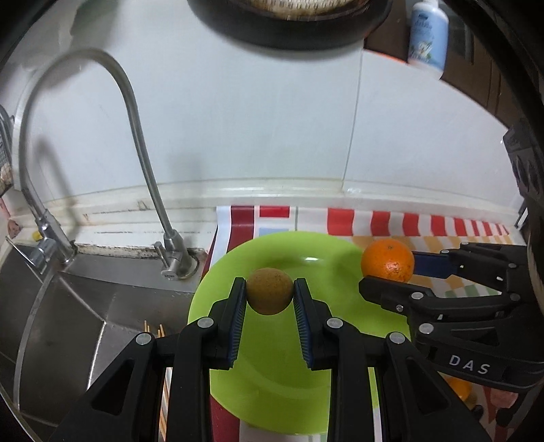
Does nudging the orange @ x=388, y=258 on its left side, as the camera sees it, move it closer or farther, relative to the curved faucet? -> farther
To crop the curved faucet out of this picture while leaving the orange @ x=388, y=258 in, which edge, left or right, should the crop come from? -> left
